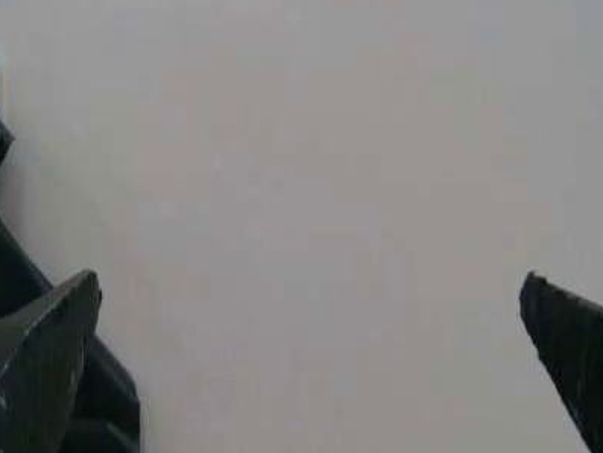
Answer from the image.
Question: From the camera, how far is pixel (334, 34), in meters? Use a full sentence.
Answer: In this image, the depth of pixel (334, 34) is roughly 0.395 meters.

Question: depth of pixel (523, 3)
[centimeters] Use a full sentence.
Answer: The camera sees pixel (523, 3) at a depth of 40.9 centimeters.

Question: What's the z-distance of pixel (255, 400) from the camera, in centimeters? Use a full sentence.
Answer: Pixel (255, 400) sits 38.8 centimeters from the camera.

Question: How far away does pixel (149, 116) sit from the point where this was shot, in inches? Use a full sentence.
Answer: The camera sees pixel (149, 116) at a depth of 15.0 inches.

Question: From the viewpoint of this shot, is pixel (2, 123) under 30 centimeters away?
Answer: no

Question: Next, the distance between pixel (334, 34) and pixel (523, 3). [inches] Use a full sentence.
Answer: Pixel (334, 34) and pixel (523, 3) are 5.8 inches apart.

